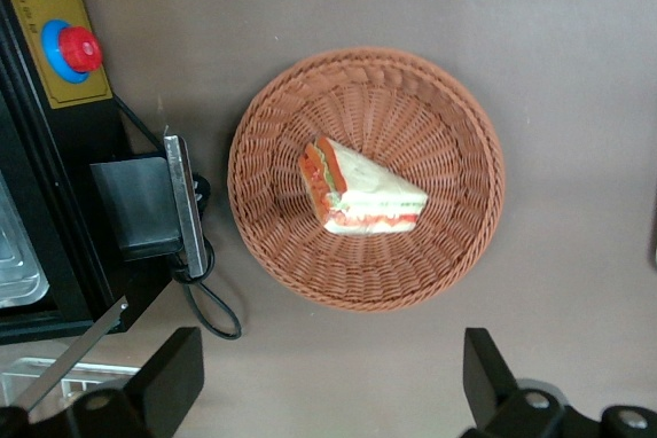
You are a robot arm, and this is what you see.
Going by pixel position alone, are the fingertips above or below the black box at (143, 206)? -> Below
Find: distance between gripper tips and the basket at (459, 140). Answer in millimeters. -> Approximately 363 mm
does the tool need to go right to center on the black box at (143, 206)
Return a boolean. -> False
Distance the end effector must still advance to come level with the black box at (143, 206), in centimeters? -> Approximately 31.9 cm
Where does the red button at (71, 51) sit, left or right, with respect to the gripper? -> Left
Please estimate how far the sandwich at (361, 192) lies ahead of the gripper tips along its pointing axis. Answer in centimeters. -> Approximately 24.6 cm
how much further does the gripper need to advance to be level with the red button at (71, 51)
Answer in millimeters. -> Approximately 278 mm
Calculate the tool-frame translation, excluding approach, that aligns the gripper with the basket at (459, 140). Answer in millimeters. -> 113 mm to the right, 53 mm up
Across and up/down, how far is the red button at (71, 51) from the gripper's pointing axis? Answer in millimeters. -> 265 mm to the left, 140 mm up
